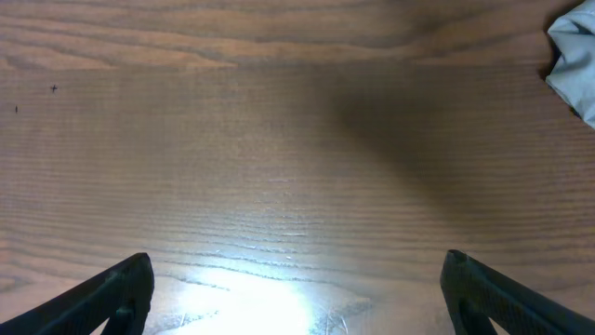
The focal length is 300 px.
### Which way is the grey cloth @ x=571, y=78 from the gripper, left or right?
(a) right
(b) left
a

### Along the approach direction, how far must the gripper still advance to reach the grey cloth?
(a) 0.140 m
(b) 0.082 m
a

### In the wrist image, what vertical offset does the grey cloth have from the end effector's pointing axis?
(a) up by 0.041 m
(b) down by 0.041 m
a

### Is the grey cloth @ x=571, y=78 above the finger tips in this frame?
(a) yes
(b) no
a

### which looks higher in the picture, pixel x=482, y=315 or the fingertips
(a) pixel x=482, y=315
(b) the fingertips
b

